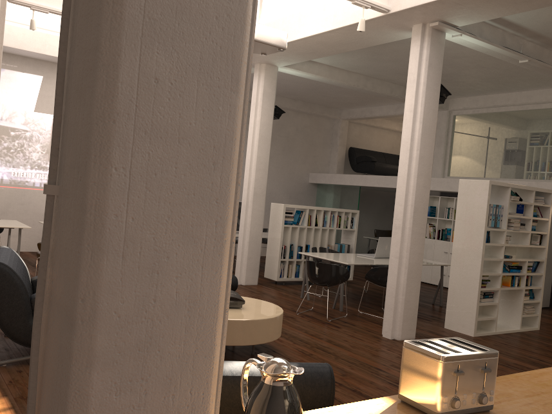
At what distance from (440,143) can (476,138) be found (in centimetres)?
111

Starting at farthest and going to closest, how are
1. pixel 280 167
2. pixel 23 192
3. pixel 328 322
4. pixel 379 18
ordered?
pixel 280 167 > pixel 23 192 > pixel 328 322 > pixel 379 18

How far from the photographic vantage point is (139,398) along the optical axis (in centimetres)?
147

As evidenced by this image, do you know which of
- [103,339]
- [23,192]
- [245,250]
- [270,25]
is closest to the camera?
[103,339]

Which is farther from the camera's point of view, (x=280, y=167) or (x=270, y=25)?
(x=280, y=167)

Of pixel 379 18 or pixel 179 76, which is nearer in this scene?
pixel 179 76

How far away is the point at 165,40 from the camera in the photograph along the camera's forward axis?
1.44 m

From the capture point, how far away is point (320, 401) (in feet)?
10.8

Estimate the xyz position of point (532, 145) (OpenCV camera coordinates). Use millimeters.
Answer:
(6496, -1563, 14280)

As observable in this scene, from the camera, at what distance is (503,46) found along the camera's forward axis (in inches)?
389

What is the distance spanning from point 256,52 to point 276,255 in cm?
647

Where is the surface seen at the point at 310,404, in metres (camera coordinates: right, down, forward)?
(0.20, 1.13, 3.27)

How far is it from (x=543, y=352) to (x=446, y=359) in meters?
7.60

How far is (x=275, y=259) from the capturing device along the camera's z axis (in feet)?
43.8

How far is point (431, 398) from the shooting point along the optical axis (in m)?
2.56

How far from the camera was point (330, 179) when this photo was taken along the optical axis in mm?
19141

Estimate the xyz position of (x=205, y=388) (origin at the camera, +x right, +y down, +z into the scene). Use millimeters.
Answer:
(-195, 500, 1576)

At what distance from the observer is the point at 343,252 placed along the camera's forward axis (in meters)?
14.3

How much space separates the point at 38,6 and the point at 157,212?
10.2 metres

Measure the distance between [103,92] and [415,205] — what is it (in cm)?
798

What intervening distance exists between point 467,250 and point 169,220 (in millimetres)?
9231

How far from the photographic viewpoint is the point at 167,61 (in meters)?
1.45

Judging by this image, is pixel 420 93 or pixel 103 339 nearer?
pixel 103 339
